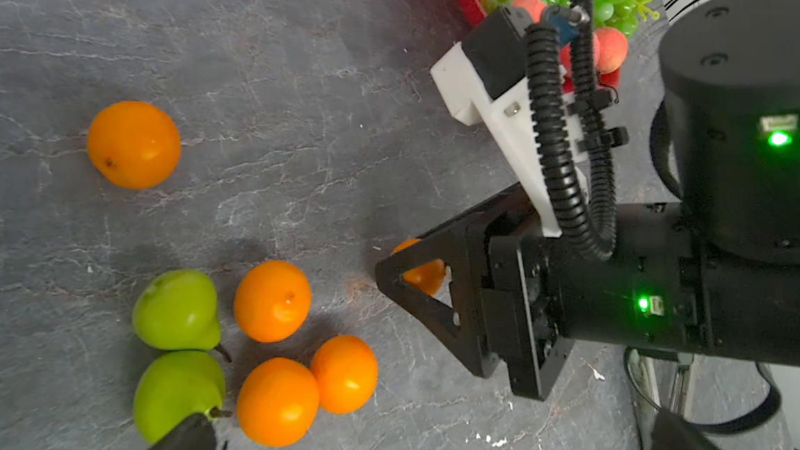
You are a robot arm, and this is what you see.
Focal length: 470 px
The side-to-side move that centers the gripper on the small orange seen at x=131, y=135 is 5 inches to the left.
